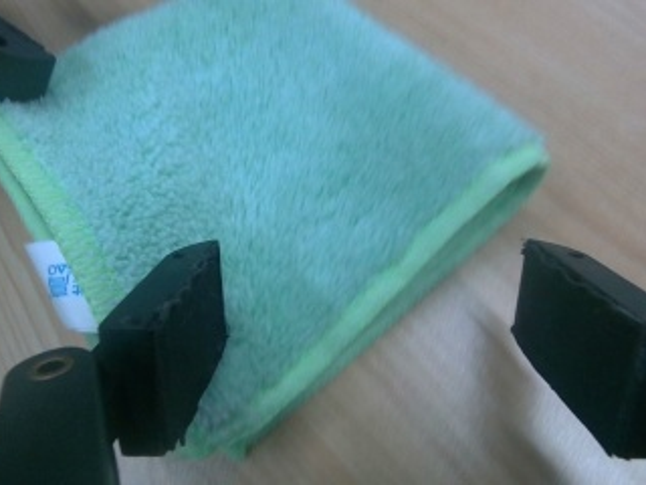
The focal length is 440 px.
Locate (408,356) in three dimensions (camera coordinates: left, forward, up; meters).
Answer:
(-0.023, 0.117, -0.031)

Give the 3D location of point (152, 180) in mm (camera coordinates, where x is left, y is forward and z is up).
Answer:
(50, 129, 18)

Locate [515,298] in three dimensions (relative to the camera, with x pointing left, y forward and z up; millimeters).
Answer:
(-53, 120, -15)

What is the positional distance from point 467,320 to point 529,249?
38mm

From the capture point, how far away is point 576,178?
13.3cm

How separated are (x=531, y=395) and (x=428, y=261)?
0.042 meters

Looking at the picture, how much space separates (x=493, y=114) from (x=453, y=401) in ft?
0.259

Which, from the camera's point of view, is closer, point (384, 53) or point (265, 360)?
point (265, 360)

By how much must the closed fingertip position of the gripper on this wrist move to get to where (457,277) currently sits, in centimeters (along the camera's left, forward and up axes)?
(-2.7, 1.2, -0.4)

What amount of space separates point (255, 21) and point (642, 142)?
5.20 inches

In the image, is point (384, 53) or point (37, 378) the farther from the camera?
point (384, 53)

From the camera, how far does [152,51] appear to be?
0.146 m

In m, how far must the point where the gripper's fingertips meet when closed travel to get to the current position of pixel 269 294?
0.026

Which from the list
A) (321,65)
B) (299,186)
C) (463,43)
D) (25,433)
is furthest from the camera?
(463,43)

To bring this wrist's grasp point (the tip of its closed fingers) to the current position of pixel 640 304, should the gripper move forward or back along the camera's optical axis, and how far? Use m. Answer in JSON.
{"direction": "back", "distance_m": 0.045}

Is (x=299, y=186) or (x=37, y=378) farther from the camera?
(x=299, y=186)

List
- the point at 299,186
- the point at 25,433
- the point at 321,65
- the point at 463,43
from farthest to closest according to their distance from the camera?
the point at 463,43 > the point at 321,65 > the point at 299,186 > the point at 25,433

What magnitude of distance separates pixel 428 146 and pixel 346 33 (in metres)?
0.049

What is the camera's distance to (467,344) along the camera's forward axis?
0.117 meters

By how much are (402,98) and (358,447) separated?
0.093 meters

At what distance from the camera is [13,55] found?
0.114 metres

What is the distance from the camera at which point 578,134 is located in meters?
0.140

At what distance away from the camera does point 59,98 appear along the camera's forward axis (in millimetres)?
138

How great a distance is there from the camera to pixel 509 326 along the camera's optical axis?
4.60 inches

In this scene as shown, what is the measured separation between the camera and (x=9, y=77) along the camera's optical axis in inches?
4.64

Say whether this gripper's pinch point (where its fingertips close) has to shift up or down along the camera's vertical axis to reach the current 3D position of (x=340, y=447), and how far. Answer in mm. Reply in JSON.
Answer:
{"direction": "down", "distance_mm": 45}

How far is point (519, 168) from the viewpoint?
0.371ft
